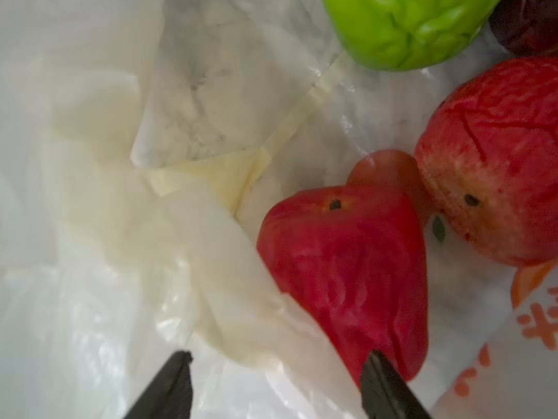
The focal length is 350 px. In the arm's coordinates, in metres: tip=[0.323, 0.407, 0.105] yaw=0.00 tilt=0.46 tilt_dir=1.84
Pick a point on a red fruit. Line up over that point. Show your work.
Red fruit: at (538, 150)
Where the gripper would land: (301, 278)
Error right in the image ≈ 0.080 m
Error up in the image ≈ 0.060 m
Image right, in the arm's axes = (cos(yaw), sin(yaw)) = (cos(0.00), sin(0.00)) = (1.000, 0.000)
Image up, in the arm's axes = (-sin(yaw), cos(yaw)) = (0.000, 1.000)
Move = error right · image right + error up · image up = 0.080 · (1.000, 0.000) + 0.060 · (0.000, 1.000) = (0.080, 0.060) m
New position = tip + move = (0.323, 0.407) + (0.080, 0.060) = (0.403, 0.467) m
Distance to move = √(0.080² + 0.060²) = 0.100 m
Already lined up (within 0.02 m)? 0.100 ≥ 0.02, so no
